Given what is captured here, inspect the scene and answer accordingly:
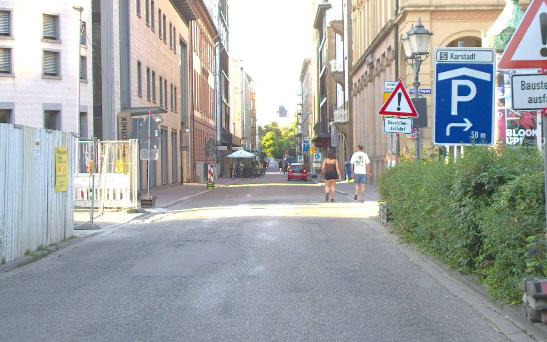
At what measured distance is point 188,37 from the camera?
73021 millimetres

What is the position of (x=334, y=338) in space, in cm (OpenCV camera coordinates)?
(53, 144, 999)

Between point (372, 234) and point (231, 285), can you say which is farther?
point (372, 234)

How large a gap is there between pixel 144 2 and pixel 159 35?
226 inches

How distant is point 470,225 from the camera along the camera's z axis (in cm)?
1390

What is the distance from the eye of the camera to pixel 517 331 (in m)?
10.2

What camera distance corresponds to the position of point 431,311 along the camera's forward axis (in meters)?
11.8

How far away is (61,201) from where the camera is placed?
20.1 meters

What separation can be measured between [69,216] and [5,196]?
15.9ft

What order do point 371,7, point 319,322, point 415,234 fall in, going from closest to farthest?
point 319,322 < point 415,234 < point 371,7

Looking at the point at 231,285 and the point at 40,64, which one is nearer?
the point at 231,285

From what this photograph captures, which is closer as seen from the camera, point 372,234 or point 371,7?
point 372,234

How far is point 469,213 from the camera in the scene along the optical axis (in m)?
13.8

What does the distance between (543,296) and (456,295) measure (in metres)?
3.66

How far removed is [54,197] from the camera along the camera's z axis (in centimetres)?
1944

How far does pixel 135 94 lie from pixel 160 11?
9491 millimetres

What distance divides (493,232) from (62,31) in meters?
29.6

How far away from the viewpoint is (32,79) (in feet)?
124

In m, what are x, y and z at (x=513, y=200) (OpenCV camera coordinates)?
(2.43, 0.30, 11.65)

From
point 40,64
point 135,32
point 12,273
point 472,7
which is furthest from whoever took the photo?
point 135,32

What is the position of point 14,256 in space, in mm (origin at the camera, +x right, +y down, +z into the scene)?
(-3715, 1214, 16570)

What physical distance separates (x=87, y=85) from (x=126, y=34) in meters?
6.06

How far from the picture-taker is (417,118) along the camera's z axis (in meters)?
23.8
